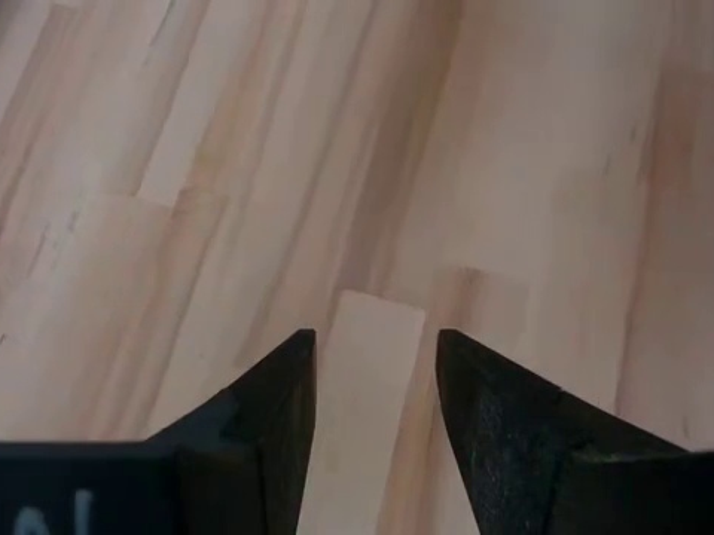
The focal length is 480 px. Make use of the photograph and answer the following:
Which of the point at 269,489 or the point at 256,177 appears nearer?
the point at 269,489

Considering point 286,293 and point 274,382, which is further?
point 286,293

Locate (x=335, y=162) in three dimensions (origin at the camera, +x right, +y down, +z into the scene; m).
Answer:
(-0.012, -0.055, 0.255)

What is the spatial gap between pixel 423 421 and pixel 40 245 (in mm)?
214

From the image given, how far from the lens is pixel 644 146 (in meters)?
0.256

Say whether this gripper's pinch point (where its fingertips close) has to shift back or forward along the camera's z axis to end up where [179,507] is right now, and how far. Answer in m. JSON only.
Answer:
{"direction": "back", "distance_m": 0.074}

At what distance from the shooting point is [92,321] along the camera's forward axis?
236mm

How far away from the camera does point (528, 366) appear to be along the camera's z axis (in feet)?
0.750

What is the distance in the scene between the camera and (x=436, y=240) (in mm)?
245

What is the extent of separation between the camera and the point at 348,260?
24.2cm

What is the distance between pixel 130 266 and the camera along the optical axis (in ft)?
0.795

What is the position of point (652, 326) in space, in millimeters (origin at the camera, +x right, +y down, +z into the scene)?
(141, 28, 233)

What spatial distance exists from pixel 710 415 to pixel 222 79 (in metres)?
0.298

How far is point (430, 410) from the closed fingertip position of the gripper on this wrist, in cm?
12.7

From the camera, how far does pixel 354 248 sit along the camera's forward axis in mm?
244

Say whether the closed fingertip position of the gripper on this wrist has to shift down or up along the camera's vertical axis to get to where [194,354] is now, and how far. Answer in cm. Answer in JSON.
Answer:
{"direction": "down", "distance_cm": 2.2}

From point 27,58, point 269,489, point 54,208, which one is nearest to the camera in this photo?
point 269,489

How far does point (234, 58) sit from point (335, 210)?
109mm

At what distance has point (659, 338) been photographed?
0.231 m

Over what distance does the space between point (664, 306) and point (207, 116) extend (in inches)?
9.98

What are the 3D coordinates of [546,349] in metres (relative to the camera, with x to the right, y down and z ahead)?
(0.090, 0.039, 0.230)

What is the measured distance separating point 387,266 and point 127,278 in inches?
5.21

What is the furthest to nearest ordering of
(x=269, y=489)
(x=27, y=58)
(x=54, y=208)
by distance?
(x=27, y=58) > (x=54, y=208) > (x=269, y=489)

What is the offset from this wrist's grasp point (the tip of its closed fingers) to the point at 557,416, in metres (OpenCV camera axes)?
(0.021, 0.000, -0.042)

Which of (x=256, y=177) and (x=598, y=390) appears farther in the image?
(x=256, y=177)

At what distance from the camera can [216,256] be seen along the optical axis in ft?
0.799

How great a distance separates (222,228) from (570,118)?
7.61 inches
